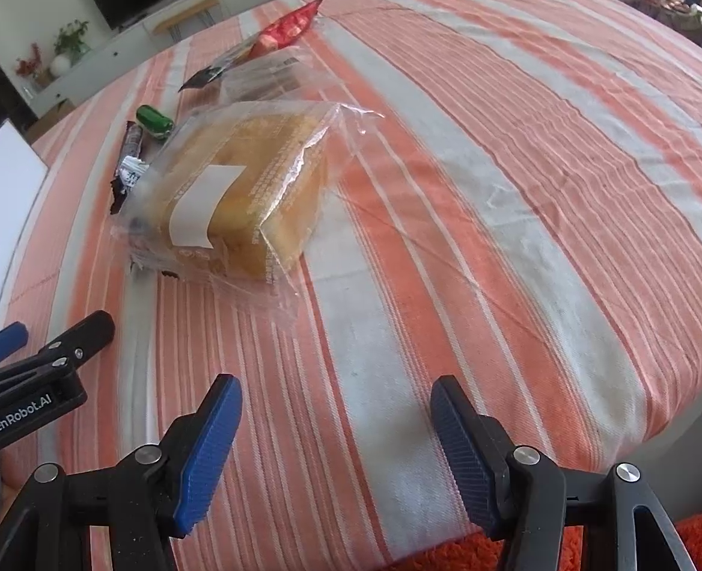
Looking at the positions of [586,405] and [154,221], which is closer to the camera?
[586,405]

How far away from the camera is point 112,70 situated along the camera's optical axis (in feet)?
6.553

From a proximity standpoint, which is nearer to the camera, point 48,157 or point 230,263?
point 230,263

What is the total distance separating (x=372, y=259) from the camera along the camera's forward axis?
0.160 meters

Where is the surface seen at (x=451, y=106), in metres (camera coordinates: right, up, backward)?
(0.064, 0.112, -0.208)

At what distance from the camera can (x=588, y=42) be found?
0.234 metres

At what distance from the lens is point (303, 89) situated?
0.259 meters

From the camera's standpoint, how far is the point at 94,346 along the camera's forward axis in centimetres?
15.1

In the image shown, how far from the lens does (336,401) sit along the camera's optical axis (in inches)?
5.14

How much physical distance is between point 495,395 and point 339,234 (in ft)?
0.324

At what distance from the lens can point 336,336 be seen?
0.145 metres

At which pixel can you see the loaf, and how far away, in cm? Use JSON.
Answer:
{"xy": [241, 194], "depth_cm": 13.0}

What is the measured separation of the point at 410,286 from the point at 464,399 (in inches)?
2.36

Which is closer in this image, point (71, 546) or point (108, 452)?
point (71, 546)

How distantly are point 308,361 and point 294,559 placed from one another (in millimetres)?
76

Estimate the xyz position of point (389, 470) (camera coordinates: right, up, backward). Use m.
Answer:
(0.013, -0.062, -0.113)

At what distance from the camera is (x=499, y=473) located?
0.069 meters

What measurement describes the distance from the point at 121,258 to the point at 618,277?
10.70 inches
